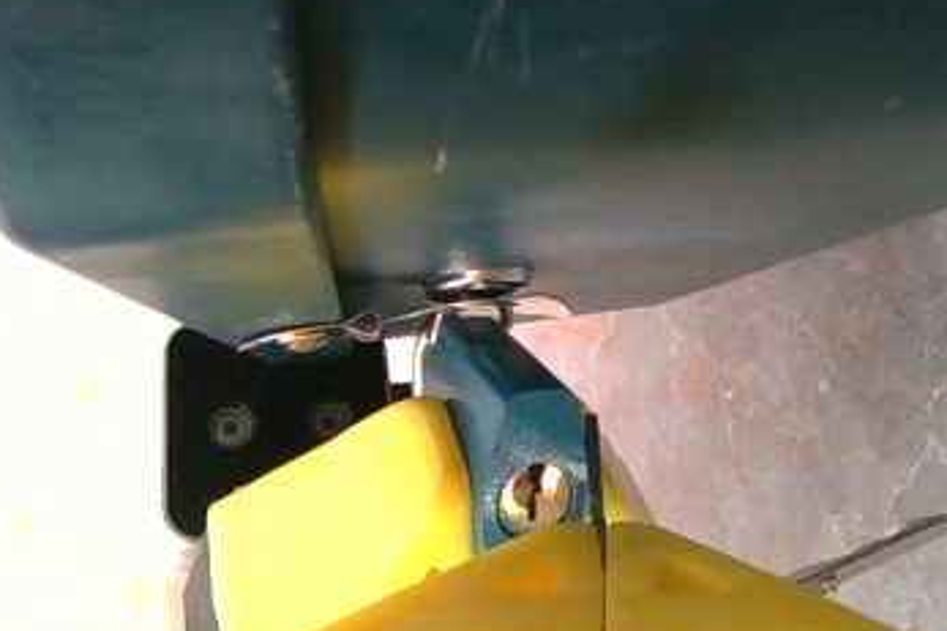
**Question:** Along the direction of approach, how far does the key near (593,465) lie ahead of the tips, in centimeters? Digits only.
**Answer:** 1.7

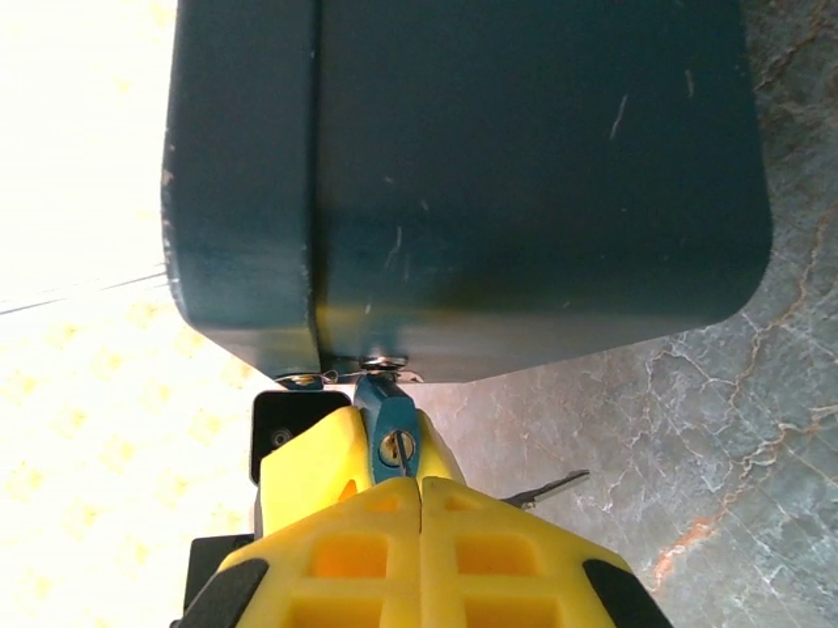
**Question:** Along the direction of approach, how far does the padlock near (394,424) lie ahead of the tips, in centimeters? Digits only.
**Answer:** 2.4

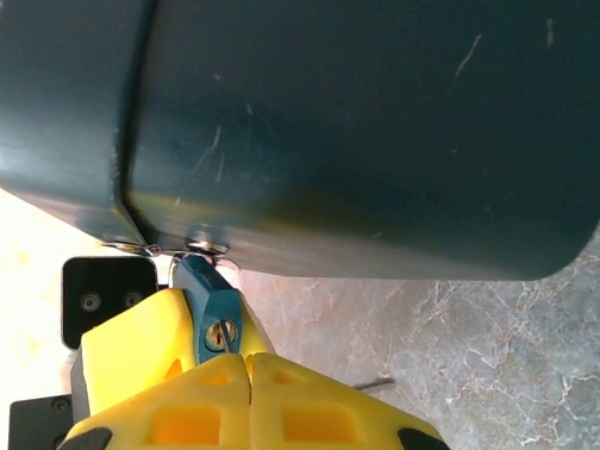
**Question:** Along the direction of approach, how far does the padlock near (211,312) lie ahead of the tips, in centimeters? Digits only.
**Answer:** 2.1

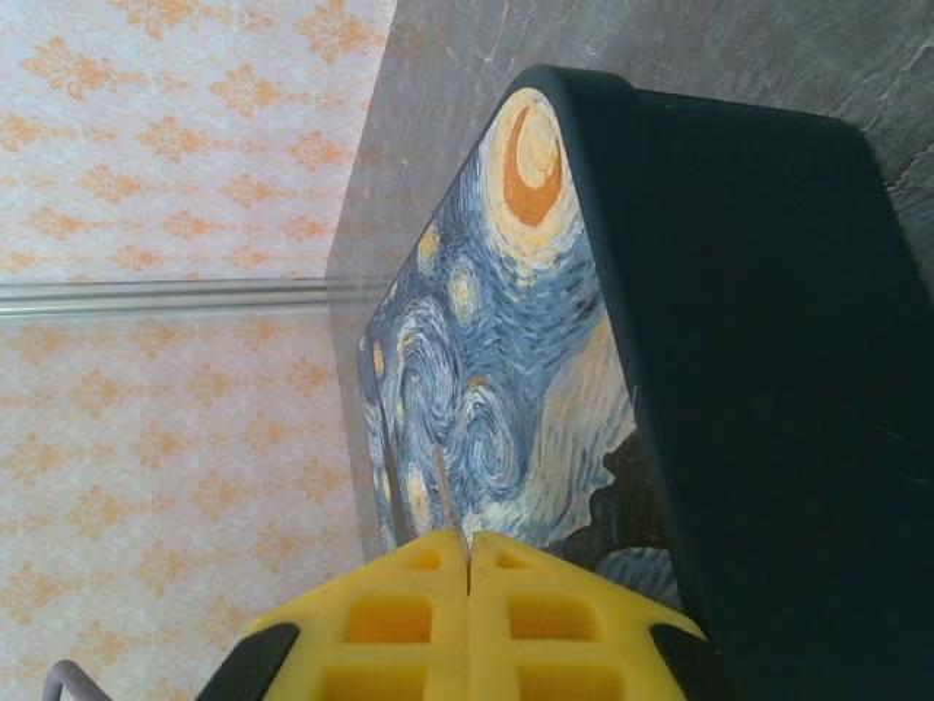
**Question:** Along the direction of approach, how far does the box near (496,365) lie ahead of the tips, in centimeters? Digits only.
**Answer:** 3.3

